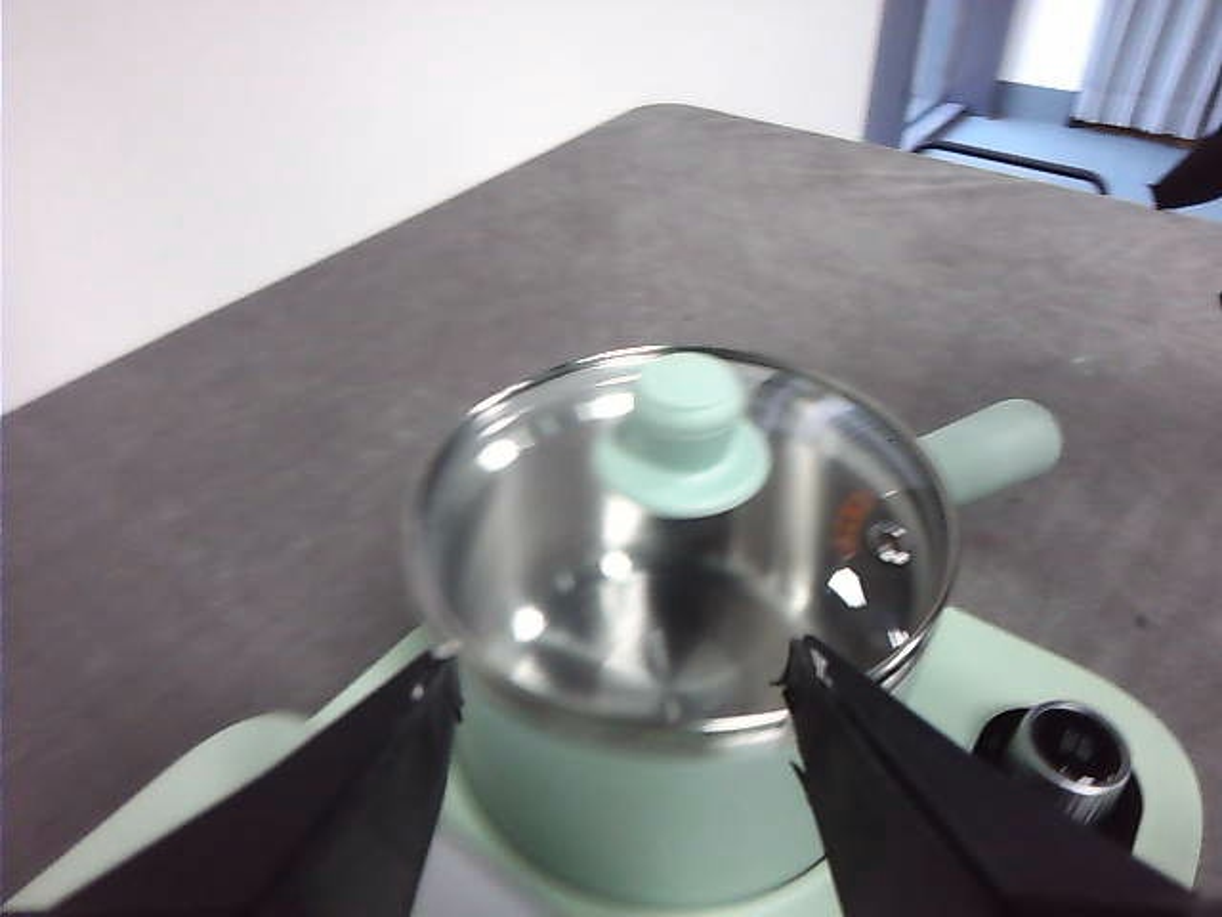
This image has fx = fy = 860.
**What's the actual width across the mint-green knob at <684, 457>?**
4 cm

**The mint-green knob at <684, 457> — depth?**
23 cm

